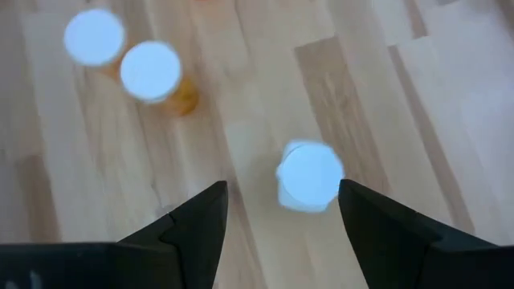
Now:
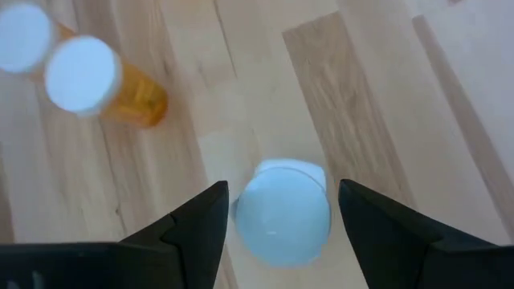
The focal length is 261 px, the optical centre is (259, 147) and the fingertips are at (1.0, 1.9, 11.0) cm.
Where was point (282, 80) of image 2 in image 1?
[292, 85]
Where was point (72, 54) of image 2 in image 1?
[144, 56]
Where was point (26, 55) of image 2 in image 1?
[102, 53]
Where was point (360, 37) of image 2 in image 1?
[351, 57]
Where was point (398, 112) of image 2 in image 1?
[377, 114]
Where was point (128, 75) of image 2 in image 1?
[184, 76]
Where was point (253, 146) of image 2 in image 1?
[269, 134]
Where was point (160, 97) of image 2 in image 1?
[194, 92]
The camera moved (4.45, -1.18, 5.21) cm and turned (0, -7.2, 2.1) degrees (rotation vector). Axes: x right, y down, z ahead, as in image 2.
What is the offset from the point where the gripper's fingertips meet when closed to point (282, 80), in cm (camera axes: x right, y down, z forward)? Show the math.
In image 1: (292, 85)
Lens distortion: small
Corrected for the turn = (292, 85) rotated by (0, 7.2, -2.1) degrees = (324, 82)
Disparity in x = 324 - 282 = 42 px
Pixels from centre = 324 - 259 = 65 px
Depth = (focal length * move right - pixels from centre * move ahead) / disparity = (261 * 4.45 - 65 * 5.21) / 42 = (1161.45 - 338.65) / 42 = 822.8 / 42 = 19.6 cm
Right of the camera = (x - centre x) * depth / focal length = (282 - 259) * 19.6 / 261 = 1.7 cm
Down from the camera = (y - centre y) * depth / focal length = (80 - 147) * 19.6 / 261 = -5.0 cm
From the fingertips = (right, down, depth) - fingertips = (1.7, -5.0, 19.6) - (1.0, 1.9, 11.0) = (0.7, -6.9, 8.6) cm
Would closing now pinch that exact spot? no
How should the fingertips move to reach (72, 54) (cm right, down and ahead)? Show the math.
In image 1: (144, 56)
Lens distortion: small
Corrected for the turn = (144, 56) rotated by (0, 7.2, -2.1) degrees = (178, 64)
Disparity in x = 178 - 72 = 106 px
Pixels from centre = 178 - 259 = -81 px
Depth = (focal length * move right - pixels from centre * move ahead) / disparity = (261 * 4.45 - (-81) * 5.21) / 106 = (1161.45 - (-422.01)) / 106 = 1583.46 / 106 = 14.9 cm
Right of the camera: about -10.8 cm
Down from the camera: about -5.4 cm
From the fingertips = (right, down, depth) - fingertips = (-10.8, -5.4, 14.9) - (1.0, 1.9, 11.0) = (-11.8, -7.3, 3.9) cm
Would closing now pinch that exact spot? no
